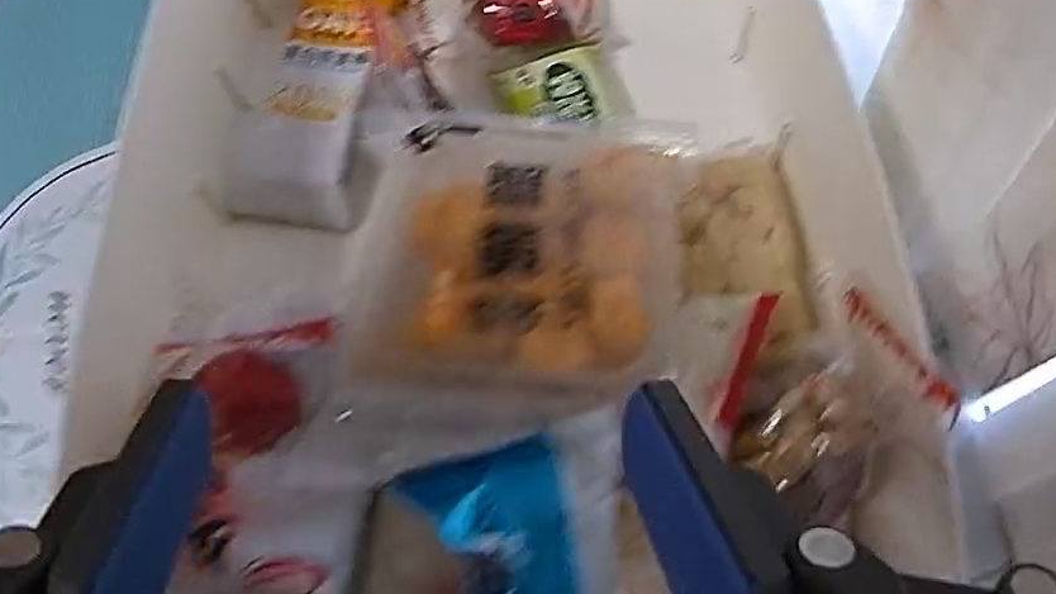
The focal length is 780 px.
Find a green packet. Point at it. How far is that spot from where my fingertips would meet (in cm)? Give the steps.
Where the fingertips would meet: at (423, 403), depth ≈ 12.9 cm
Green packet: at (572, 86), depth ≈ 31.4 cm
Forward = object depth − fingertip depth = 31.4 − 12.9 = 18.5 cm
Right of the fingertips ≈ 6.3 cm
Down from the fingertips ≈ -7.9 cm
Distance = √(forward² + right² + down²) = √(18.5² + 6.3² + (-7.9)²) = 21.1 cm
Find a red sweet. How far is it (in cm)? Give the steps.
Pixel: (256, 394)
Edges: (237, 348), (266, 448)
Size in the image = √((266 − 237)² + (448 − 348)²) = 104 px
Physical size ≈ 2.9 cm
Depth = focal length × physical size ÷ size in the image = 780 × 2.9 ÷ 104 = 21.8 cm
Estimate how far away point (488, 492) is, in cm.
16.4
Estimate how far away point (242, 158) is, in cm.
32.7
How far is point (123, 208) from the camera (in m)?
0.251
